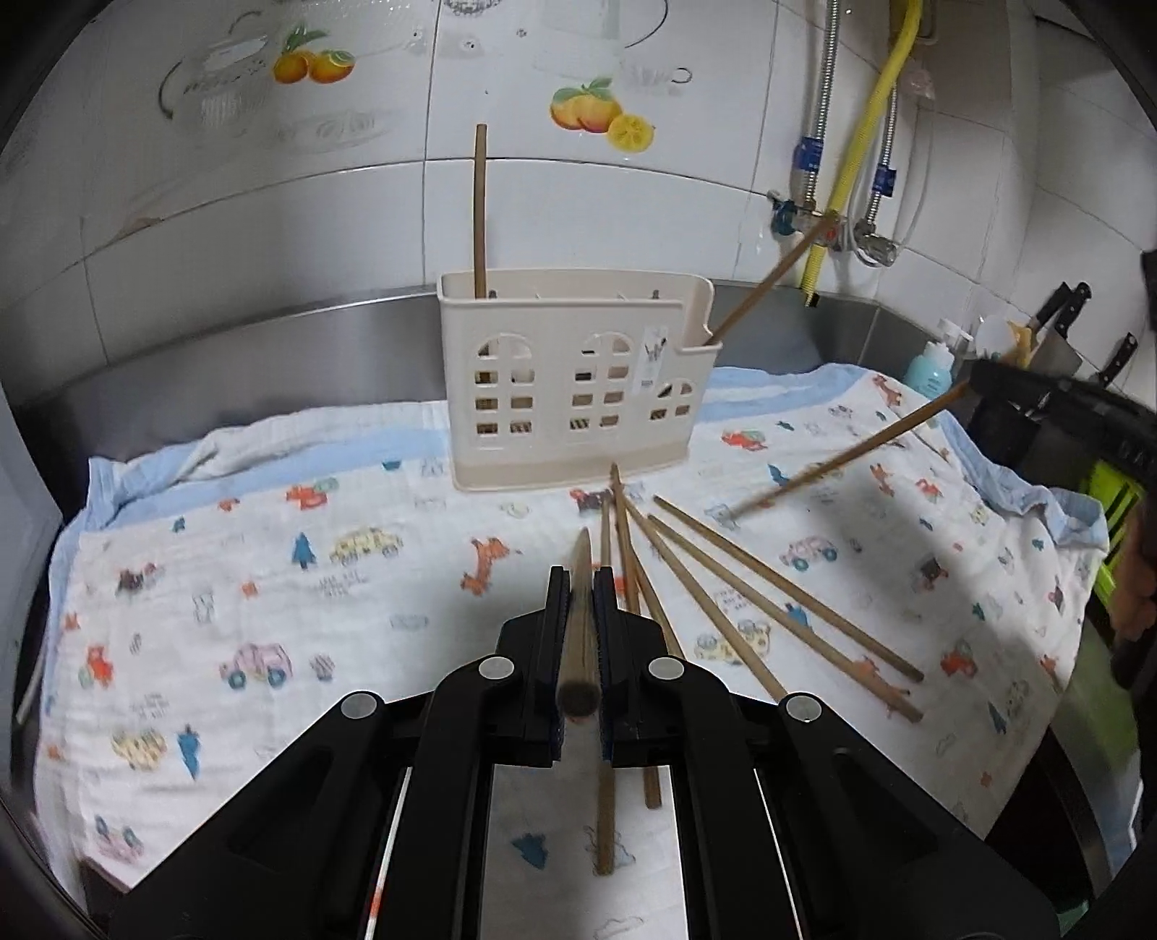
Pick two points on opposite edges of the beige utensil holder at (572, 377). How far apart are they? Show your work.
Actual span ≈ 15.5 cm
Edges: (575, 269), (590, 480)
Span in pixels = √((590 − 575)² + (480 − 269)²) = 212 px
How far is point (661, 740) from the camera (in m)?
0.067
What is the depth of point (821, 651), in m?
0.230
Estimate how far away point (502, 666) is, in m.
0.080
